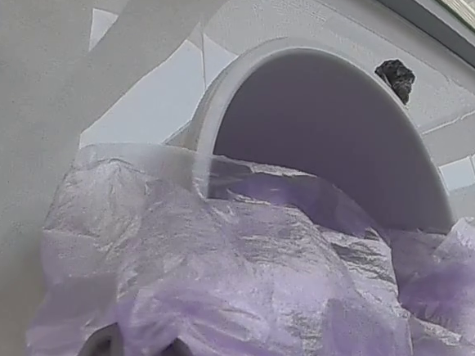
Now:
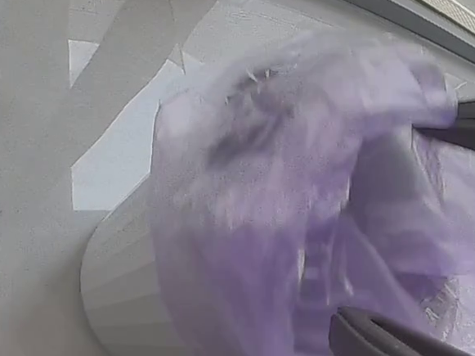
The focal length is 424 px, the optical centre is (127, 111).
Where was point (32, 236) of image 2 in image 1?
[19, 204]
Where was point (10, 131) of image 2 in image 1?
[10, 91]
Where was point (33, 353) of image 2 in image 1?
[4, 327]
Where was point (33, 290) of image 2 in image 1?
[13, 261]
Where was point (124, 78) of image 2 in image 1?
[138, 52]
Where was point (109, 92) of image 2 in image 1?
[120, 63]
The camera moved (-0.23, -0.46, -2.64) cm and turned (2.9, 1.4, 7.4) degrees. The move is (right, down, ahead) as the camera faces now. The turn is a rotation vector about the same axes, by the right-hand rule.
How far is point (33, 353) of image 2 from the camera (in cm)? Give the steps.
Same point in image 1: (4, 327)
Lens distortion: too large to triangulate
Depth ≈ 32.6 cm
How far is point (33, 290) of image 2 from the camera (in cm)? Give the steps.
Same point in image 1: (13, 261)
Lens distortion: too large to triangulate
Depth ≈ 35.2 cm
